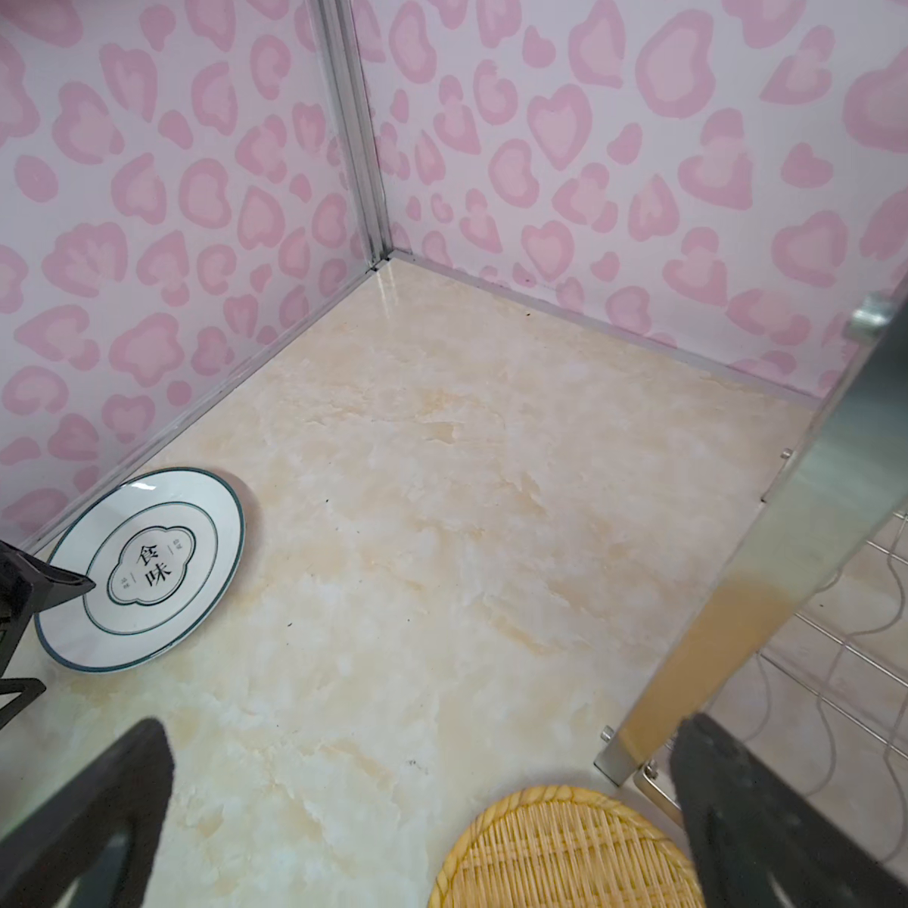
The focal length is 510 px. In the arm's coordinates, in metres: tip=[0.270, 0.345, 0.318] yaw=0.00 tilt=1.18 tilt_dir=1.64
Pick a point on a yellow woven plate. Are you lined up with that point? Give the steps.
Yellow woven plate: pixel (561, 853)
Going straight down, the gripper lands at: (489, 870)
Error right in the image ~ 0.045 m
Error up in the image ~ 0.008 m
Image right, in the arm's axes = (cos(yaw), sin(yaw)) = (cos(0.00), sin(0.00)) = (1.000, 0.000)
Image up, in the arm's axes = (-sin(yaw), cos(yaw)) = (0.000, 1.000)
Move = error right * image right + error up * image up = 0.045 * (1.000, 0.000) + 0.008 * (0.000, 1.000) = (0.045, 0.008) m
Goal = tip + move = (0.270, 0.345) + (0.045, 0.008) = (0.315, 0.353) m
Distance to move = sqrt(0.045**2 + 0.008**2) = 0.046 m
Lined up (within 0.02 m)? 0.046 >= 0.02, so no
